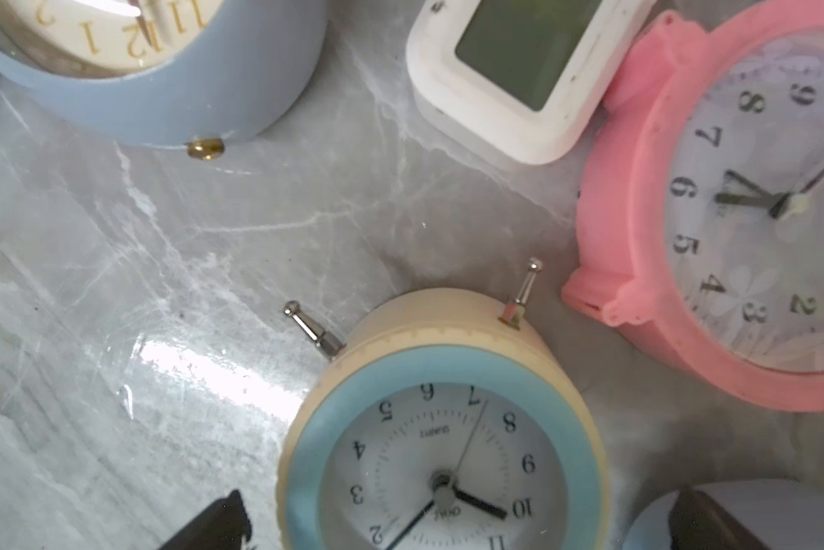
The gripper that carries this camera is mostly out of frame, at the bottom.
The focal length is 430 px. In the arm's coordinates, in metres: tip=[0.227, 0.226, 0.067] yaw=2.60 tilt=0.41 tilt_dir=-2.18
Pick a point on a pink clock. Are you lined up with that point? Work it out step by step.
Pink clock: pixel (796, 201)
Where the gripper would land: (449, 489)
Error right in the picture ~ 0.099 m
Error up in the picture ~ 0.071 m
Picture right, in the arm's axes = (cos(yaw), sin(yaw)) = (cos(2.60), sin(2.60)) = (-0.857, 0.516)
Picture up, in the arm's axes = (-sin(yaw), cos(yaw)) = (-0.516, -0.857)
Move = error right * picture right + error up * picture up = 0.099 * (-0.857, 0.516) + 0.071 * (-0.516, -0.857) = (-0.121, -0.010) m
Goal = tip + move = (0.227, 0.226) + (-0.121, -0.010) = (0.106, 0.216) m
Length of the move = sqrt((-0.121)**2 + (-0.010)**2) = 0.121 m
Lined up (within 0.02 m)? 0.121 >= 0.02, so no
